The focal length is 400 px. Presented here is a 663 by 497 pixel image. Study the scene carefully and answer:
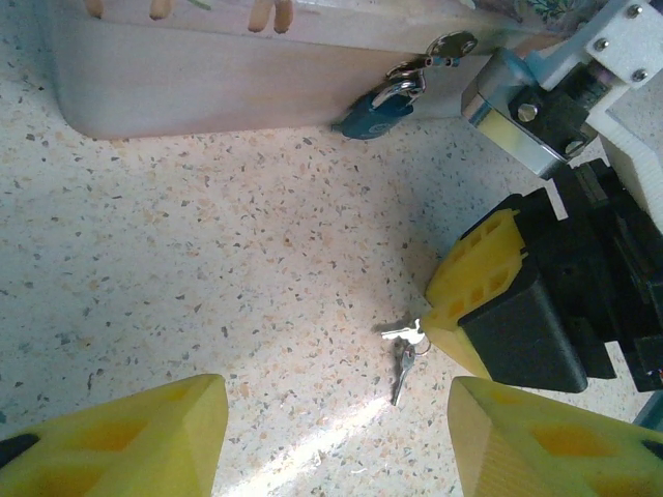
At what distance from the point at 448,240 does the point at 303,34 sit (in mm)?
152

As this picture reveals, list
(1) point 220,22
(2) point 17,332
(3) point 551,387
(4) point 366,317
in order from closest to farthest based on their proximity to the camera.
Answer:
(1) point 220,22, (2) point 17,332, (3) point 551,387, (4) point 366,317

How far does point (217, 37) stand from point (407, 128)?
14.7 cm

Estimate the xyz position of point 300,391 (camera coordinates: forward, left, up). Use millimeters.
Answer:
(173, 13, -62)

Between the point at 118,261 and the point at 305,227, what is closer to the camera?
the point at 118,261

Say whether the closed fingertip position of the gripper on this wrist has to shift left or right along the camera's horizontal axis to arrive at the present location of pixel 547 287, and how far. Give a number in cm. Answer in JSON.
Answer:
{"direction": "right", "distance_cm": 7.8}

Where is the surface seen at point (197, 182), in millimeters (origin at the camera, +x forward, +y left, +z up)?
(166, 55, 27)

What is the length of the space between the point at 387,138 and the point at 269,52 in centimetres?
11.5

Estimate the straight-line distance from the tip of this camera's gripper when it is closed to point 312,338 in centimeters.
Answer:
8.7

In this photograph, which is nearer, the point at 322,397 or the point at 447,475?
the point at 322,397

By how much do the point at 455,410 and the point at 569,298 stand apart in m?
0.09

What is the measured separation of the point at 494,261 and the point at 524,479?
13.4 cm

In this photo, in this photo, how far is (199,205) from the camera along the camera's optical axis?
165 mm

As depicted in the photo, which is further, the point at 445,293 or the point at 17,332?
the point at 445,293

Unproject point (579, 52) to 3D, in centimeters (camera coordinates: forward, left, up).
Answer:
(11.6, -7.2, 5.7)

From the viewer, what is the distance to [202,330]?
157 millimetres

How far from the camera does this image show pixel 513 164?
0.913ft

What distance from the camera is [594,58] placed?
0.11 m

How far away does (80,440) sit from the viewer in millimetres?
65

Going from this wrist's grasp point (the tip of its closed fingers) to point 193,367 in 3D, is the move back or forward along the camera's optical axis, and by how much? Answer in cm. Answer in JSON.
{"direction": "forward", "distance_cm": 6.0}

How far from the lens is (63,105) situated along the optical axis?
0.14 meters

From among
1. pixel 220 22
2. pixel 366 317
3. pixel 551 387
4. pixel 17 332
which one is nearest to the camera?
pixel 220 22

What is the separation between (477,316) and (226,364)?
3.97 inches

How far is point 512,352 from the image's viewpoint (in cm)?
16.1

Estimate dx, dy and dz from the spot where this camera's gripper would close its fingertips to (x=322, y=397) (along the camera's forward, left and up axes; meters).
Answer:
(0.084, 0.005, -0.031)

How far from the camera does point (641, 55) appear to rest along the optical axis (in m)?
0.11

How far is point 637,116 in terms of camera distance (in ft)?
1.31
